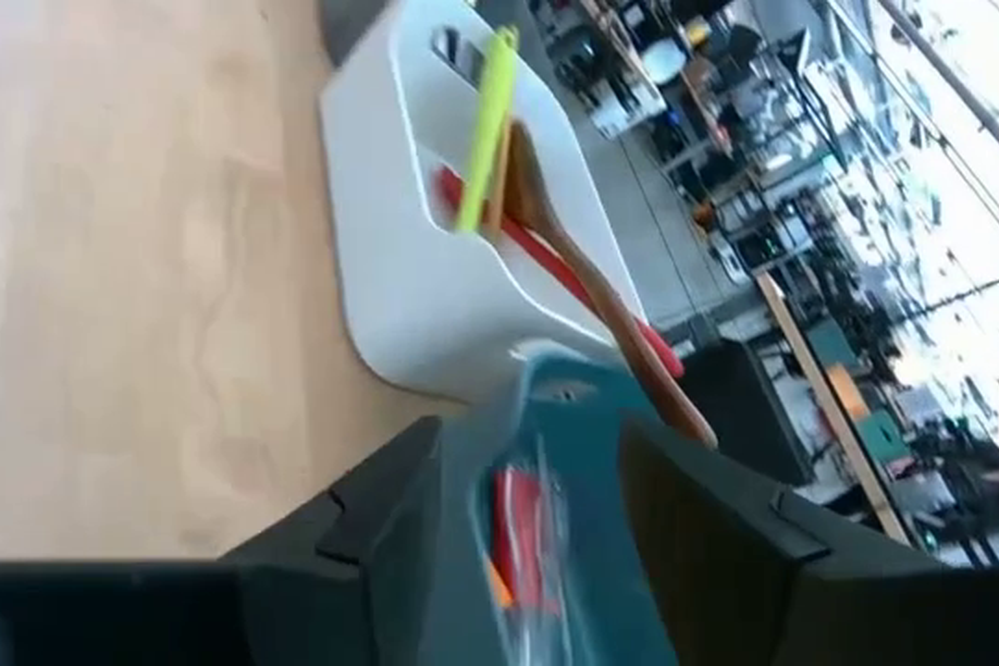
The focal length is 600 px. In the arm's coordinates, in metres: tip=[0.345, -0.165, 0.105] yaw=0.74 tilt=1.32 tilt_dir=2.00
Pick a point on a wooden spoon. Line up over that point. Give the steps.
Wooden spoon: pixel (528, 200)
Where the gripper would land: (196, 607)
Offset right in the image ≈ 0.070 m
Offset up in the image ≈ 0.215 m
Image right, in the arm's axes = (cos(yaw), sin(yaw)) = (cos(0.74), sin(0.74)) = (0.738, 0.674)
Image up, in the arm's axes = (-sin(yaw), cos(yaw)) = (-0.674, 0.738)
Move = offset right × image right + offset up × image up = 0.070 × (0.738, 0.674) + 0.215 × (-0.674, 0.738) = (-0.093, 0.206) m
New position = tip + move = (0.345, -0.165) + (-0.093, 0.206) = (0.252, 0.041) m
Length of the move = √((-0.093)² + 0.206²) = 0.226 m
Lined up to begin with (within 0.02 m)? 0.226 ≥ 0.02, so no
